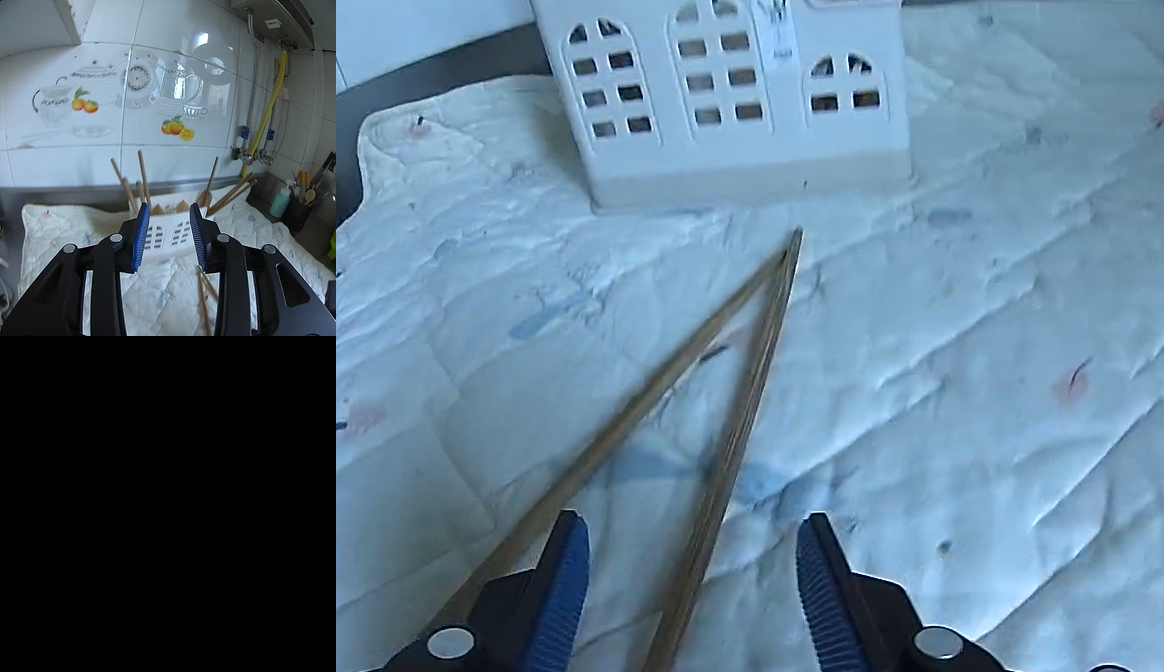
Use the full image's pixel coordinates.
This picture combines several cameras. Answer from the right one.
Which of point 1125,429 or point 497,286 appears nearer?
point 1125,429

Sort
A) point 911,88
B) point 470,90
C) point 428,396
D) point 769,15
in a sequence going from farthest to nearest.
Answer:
point 470,90 → point 911,88 → point 769,15 → point 428,396

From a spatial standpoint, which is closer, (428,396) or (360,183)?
(428,396)

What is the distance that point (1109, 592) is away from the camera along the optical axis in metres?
0.13

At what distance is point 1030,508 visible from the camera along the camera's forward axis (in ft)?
0.52

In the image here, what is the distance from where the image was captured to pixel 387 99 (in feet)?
1.62

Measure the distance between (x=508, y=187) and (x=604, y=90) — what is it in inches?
6.27

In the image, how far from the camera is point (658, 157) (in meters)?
0.33

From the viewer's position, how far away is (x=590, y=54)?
298 millimetres

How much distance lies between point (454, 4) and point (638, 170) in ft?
0.98

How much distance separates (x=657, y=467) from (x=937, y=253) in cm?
16.0

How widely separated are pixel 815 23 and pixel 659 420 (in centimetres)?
20.5

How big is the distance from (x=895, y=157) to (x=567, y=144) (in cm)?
28.4

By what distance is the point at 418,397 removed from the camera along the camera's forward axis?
0.806 feet

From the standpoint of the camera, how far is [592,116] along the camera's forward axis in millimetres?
324

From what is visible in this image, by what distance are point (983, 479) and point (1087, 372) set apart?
0.212ft

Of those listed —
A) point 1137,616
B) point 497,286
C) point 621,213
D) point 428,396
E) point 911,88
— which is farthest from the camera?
point 911,88

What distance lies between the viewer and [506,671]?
6.8cm

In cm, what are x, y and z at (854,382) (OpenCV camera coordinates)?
(3.7, 1.6, 21.4)

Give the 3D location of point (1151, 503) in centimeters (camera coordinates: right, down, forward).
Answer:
(12.1, 4.7, 15.0)

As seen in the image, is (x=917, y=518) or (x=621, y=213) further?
(x=621, y=213)

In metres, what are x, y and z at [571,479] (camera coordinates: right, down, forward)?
(-0.059, 0.048, 0.195)

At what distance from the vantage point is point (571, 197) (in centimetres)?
38.8
